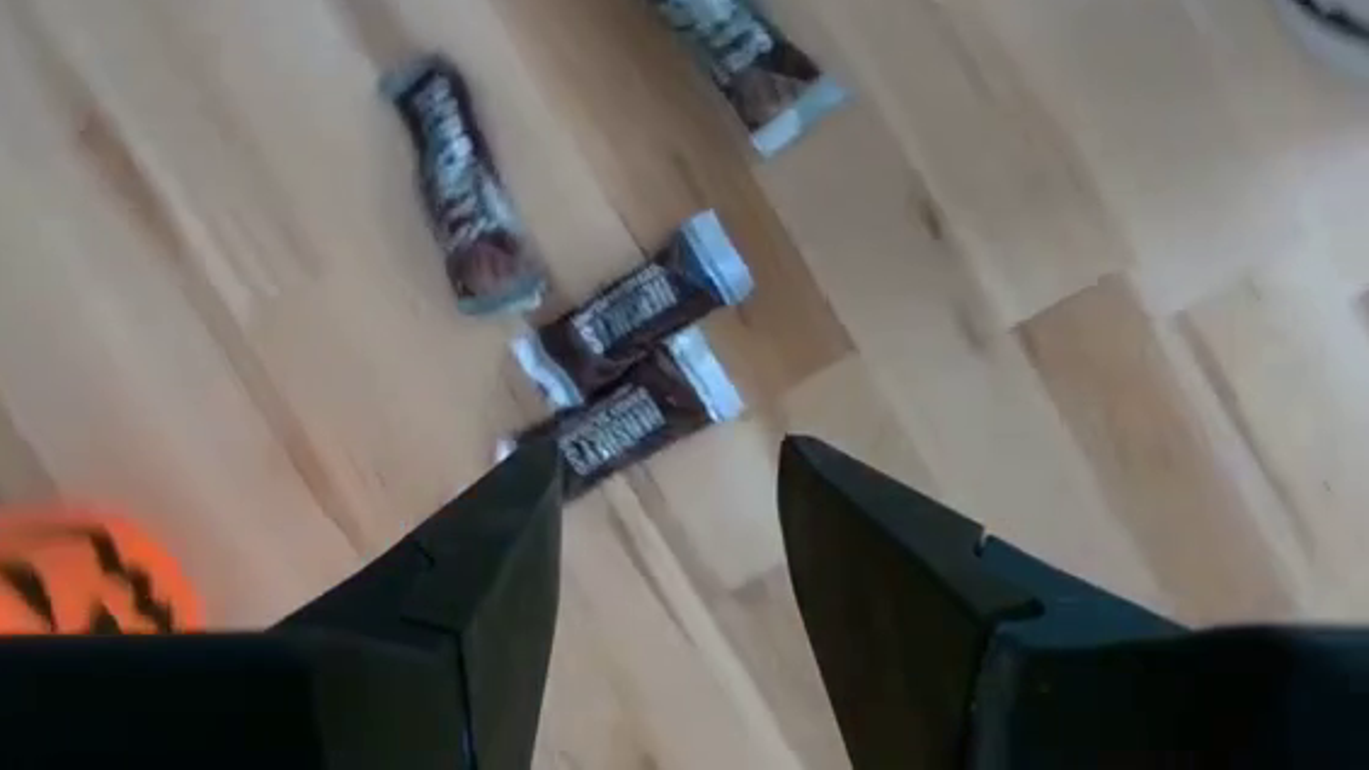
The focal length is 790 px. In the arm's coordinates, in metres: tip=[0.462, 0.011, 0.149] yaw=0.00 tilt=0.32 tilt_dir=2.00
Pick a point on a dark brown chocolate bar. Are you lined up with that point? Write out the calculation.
Dark brown chocolate bar: at (488, 253)
Spot straight below the gripper: (701, 362)
Gap right in the picture ~ -0.068 m
Gap up in the picture ~ 0.035 m
Picture right, in the arm's axes = (cos(yaw), sin(yaw)) = (cos(0.00), sin(0.00)) = (1.000, 0.000)
Picture up, in the arm's axes = (-sin(yaw), cos(yaw)) = (0.000, 1.000)
Move = gap right * picture right + gap up * picture up = -0.068 * (1.000, 0.000) + 0.035 * (0.000, 1.000) = (-0.068, 0.035) m
Goal = tip + move = (0.462, 0.011) + (-0.068, 0.035) = (0.394, 0.046) m
Distance to move = sqrt((-0.068)**2 + 0.035**2) = 0.076 m
Lined up (within 0.02 m)? 0.076 >= 0.02, so no
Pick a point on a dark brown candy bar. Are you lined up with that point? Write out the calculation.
Dark brown candy bar: at (694, 282)
Spot straight below the gripper: (701, 362)
Gap right in the picture ~ -0.003 m
Gap up in the picture ~ 0.026 m
Picture right, in the arm's axes = (cos(yaw), sin(yaw)) = (cos(0.00), sin(0.00)) = (1.000, 0.000)
Picture up, in the arm's axes = (-sin(yaw), cos(yaw)) = (0.000, 1.000)
Move = gap right * picture right + gap up * picture up = -0.003 * (1.000, 0.000) + 0.026 * (0.000, 1.000) = (-0.003, 0.026) m
Goal = tip + move = (0.462, 0.011) + (-0.003, 0.026) = (0.459, 0.037) m
Distance to move = sqrt((-0.003)**2 + 0.026**2) = 0.026 m
Lined up (within 0.02 m)? 0.026 >= 0.02, so no
